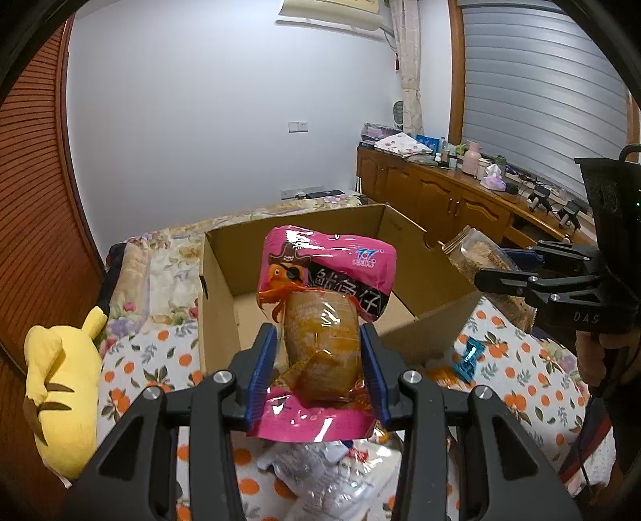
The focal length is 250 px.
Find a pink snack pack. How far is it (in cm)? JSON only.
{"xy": [357, 266], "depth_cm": 12.3}
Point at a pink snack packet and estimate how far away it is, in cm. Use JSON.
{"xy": [285, 420], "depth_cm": 8.5}
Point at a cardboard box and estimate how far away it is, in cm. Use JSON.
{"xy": [432, 301], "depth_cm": 32.4}
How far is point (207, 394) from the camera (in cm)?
6.4
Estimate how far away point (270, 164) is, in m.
1.896
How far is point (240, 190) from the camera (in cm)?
190.8
